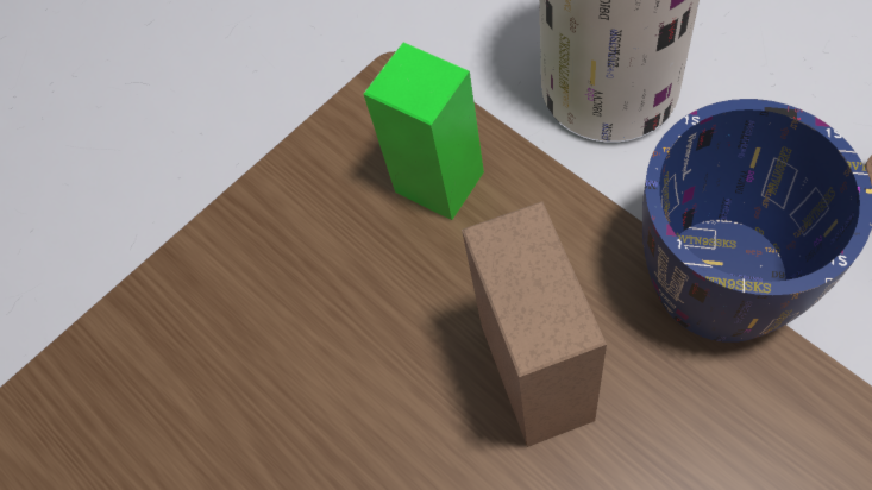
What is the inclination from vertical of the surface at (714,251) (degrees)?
90 degrees
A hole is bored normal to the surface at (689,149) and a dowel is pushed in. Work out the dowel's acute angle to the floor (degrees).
3 degrees
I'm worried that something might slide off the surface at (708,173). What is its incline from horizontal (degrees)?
82 degrees
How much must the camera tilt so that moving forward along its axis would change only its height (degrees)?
27 degrees
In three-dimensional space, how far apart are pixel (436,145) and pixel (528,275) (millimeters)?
82 millimetres
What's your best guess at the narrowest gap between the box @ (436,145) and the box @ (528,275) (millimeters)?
52 millimetres
